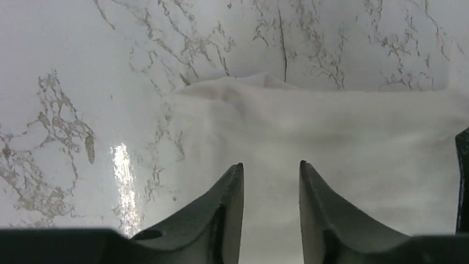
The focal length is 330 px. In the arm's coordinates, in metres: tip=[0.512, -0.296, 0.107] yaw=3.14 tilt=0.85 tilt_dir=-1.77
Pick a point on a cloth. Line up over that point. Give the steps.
Cloth: pixel (381, 148)
Where the gripper would land: (245, 150)
Gap right in the image ≈ 0.106 m
Gap up in the image ≈ -0.002 m
Image right, in the arm's axes = (cos(yaw), sin(yaw)) = (cos(3.14), sin(3.14)) = (-1.000, 0.002)
Image up, in the arm's axes = (-sin(yaw), cos(yaw)) = (-0.002, -1.000)
Move = gap right · image right + gap up · image up = 0.106 · (-1.000, 0.002) + (-0.002) · (-0.002, -1.000) = (-0.106, 0.002) m
Target = tip + move = (0.512, -0.296) + (-0.106, 0.002) = (0.406, -0.294) m
Distance to move = √((-0.106)² + 0.002²) = 0.106 m
Lined up before the move (within 0.02 m)? 0.106 ≥ 0.02, so no
